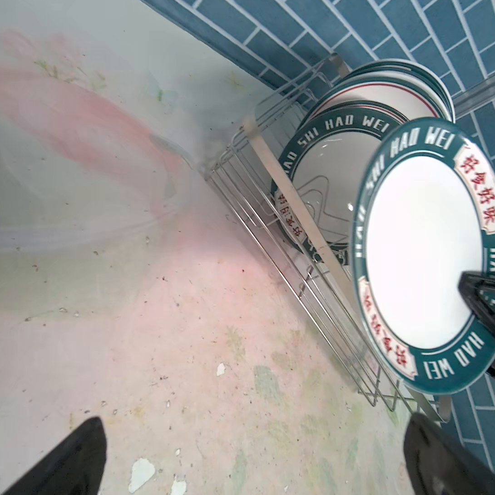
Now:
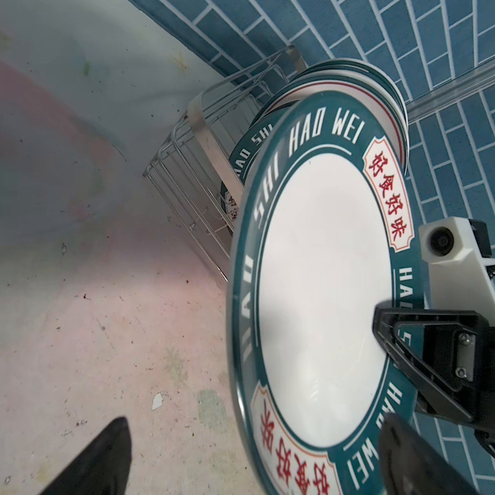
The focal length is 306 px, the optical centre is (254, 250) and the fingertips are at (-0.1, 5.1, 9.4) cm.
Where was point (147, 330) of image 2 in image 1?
[211, 309]
